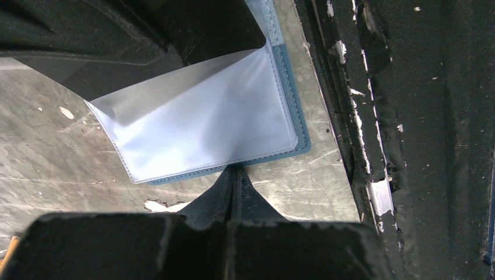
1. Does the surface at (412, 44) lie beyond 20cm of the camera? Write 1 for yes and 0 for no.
0
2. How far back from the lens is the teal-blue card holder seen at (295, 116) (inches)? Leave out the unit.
4.9
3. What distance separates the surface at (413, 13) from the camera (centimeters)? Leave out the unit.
9.8
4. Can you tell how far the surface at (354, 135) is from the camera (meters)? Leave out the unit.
0.131
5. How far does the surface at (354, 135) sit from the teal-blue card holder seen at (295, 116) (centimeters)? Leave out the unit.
3.3
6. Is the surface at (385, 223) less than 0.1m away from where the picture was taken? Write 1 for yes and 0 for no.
0
